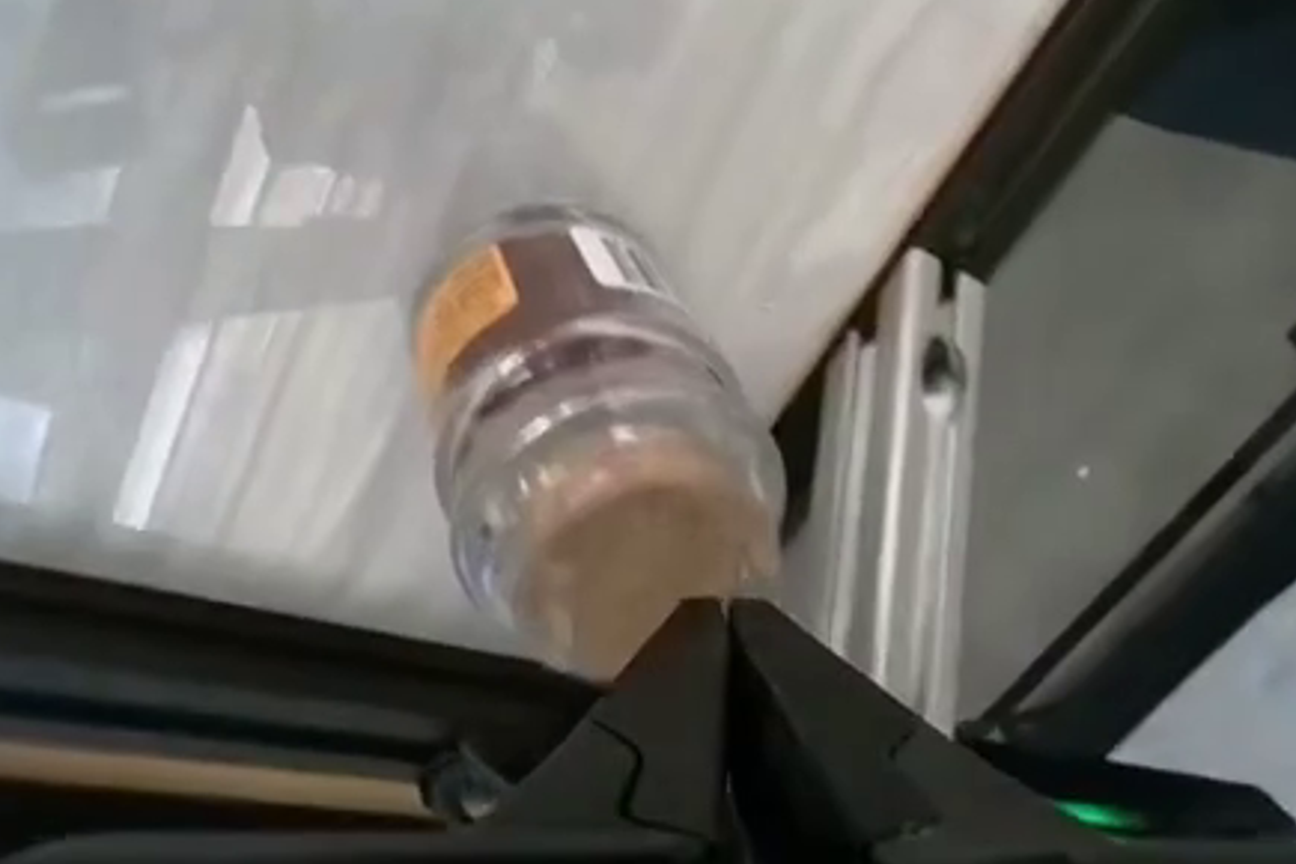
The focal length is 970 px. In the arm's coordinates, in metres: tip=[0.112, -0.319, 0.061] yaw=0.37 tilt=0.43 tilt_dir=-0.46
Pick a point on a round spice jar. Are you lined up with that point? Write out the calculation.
Round spice jar: at (576, 424)
Spot straight below the gripper: (579, 346)
Gap right in the image ≈ -0.012 m
Gap up in the image ≈ 0.021 m (measured in the arm's xy plane; from this camera angle, the point appears below the landing spot)
Image right, in the arm's axes = (cos(yaw), sin(yaw)) = (cos(0.37), sin(0.37)) = (0.932, 0.362)
Image up, in the arm's axes = (-sin(yaw), cos(yaw)) = (-0.362, 0.932)
Move = gap right × image right + gap up × image up = -0.012 × (0.932, 0.362) + 0.021 × (-0.362, 0.932) = (-0.019, 0.015) m
Target = tip + move = (0.112, -0.319) + (-0.019, 0.015) = (0.093, -0.304) m
Length of the move = √((-0.019)² + 0.015²) = 0.024 m
Lined up (within 0.02 m)? 0.024 ≥ 0.02, so no
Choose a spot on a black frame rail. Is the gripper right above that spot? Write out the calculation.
Black frame rail: at (1062, 108)
Spot straight below the gripper: (579, 346)
Gap right in the image ≈ 0.082 m
Gap up in the image ≈ 0.034 m
Image right, in the arm's axes = (cos(yaw), sin(yaw)) = (cos(0.37), sin(0.37)) = (0.932, 0.362)
Image up, in the arm's axes = (-sin(yaw), cos(yaw)) = (-0.362, 0.932)
Move = gap right × image right + gap up × image up = 0.082 × (0.932, 0.362) + 0.034 × (-0.362, 0.932) = (0.064, 0.061) m
Target = tip + move = (0.112, -0.319) + (0.064, 0.061) = (0.176, -0.258) m
Length of the move = √(0.064² + 0.061²) = 0.088 m
Lined up (within 0.02 m)? 0.088 ≥ 0.02, so no
